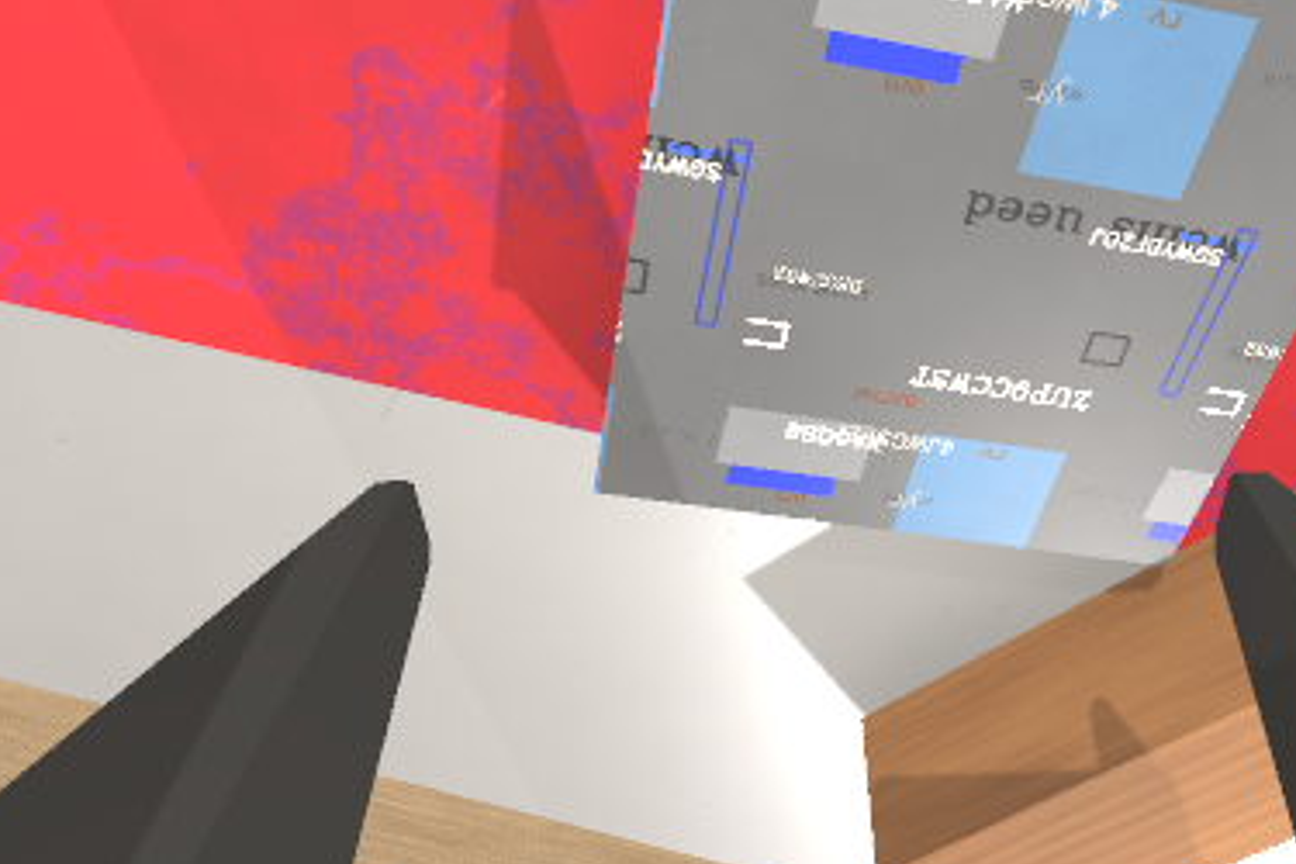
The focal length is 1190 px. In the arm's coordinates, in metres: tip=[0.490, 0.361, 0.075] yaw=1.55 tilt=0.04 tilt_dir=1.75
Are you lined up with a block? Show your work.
Block: at (1080, 765)
Where the gripper would land: (784, 33)
Offset right in the picture ≈ 0.061 m
Offset up in the picture ≈ -0.163 m
Picture right, in the arm's axes = (cos(yaw), sin(yaw)) = (cos(1.55), sin(1.55)) = (0.021, 1.000)
Picture up, in the arm's axes = (-sin(yaw), cos(yaw)) = (-1.000, 0.021)
Move = offset right * picture right + offset up * picture up = 0.061 * (0.021, 1.000) + (-0.163) * (-1.000, 0.021) = (0.164, 0.058) m
Target = tip + move = (0.490, 0.361) + (0.164, 0.058) = (0.654, 0.419) m
Length of the move = sqrt(0.164^2 + 0.058^2) = 0.174 m
Lined up (within 0.02 m)? 0.174 >= 0.02, so no
